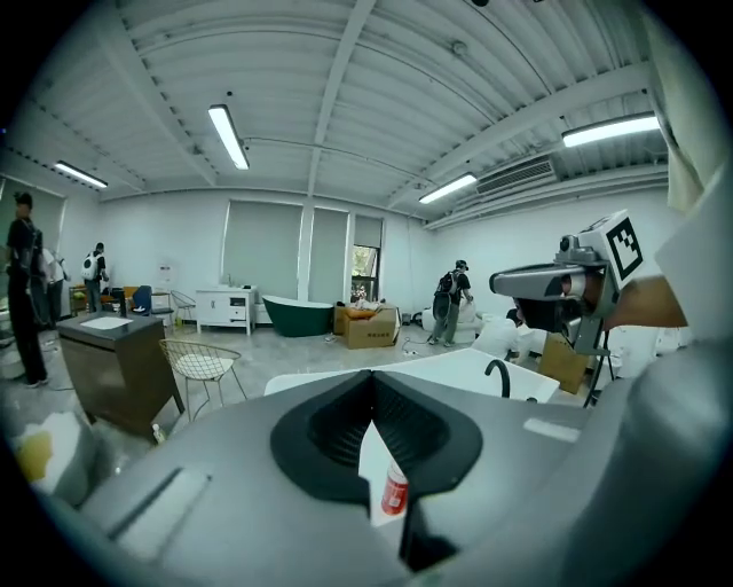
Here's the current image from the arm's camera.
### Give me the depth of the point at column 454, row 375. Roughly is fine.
0.9 m

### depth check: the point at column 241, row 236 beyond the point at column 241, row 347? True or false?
True

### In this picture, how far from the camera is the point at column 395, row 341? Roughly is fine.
2.7 m

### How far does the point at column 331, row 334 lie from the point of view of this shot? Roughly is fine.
3.0 m

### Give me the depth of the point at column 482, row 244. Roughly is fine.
3.1 m

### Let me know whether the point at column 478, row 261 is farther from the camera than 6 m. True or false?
False

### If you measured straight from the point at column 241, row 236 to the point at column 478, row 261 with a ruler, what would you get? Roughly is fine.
4.7 m

